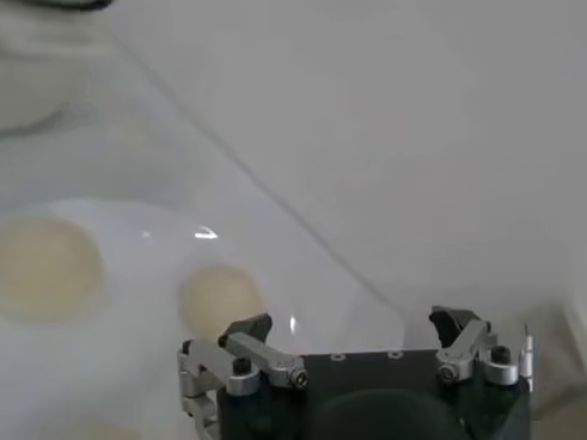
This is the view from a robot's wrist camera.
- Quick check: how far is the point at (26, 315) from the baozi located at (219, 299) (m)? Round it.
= 0.17
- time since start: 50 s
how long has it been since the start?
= 50 seconds
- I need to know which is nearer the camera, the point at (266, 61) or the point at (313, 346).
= point at (313, 346)
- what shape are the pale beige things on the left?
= round
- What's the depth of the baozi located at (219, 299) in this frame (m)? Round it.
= 0.42
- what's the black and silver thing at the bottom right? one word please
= gripper
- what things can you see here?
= a white plate with pale round pieces of food on it, a white surface behind it, and a black and silver gripper.
